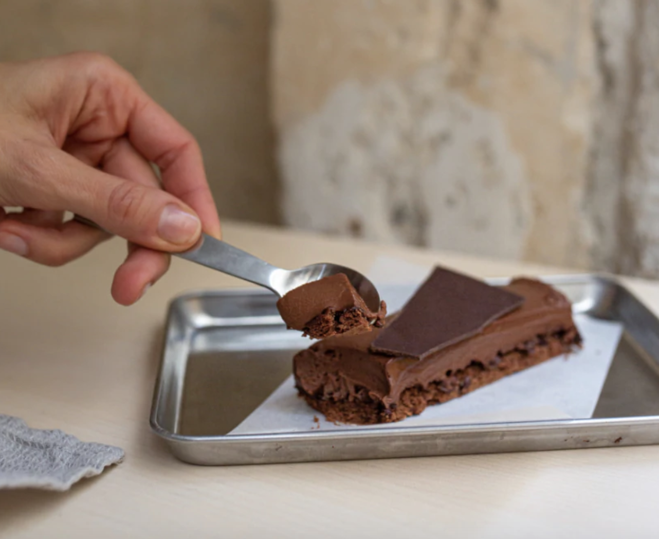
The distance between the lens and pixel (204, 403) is 461 millimeters.
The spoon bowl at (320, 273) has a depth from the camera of 471 millimeters.
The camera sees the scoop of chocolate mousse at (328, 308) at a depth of 438 millimeters.
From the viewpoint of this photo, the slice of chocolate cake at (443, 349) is 466 millimeters away.
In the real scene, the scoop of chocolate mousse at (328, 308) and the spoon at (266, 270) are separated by 38 millimeters, point to point.
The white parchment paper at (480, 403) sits 465 millimeters from the camera.
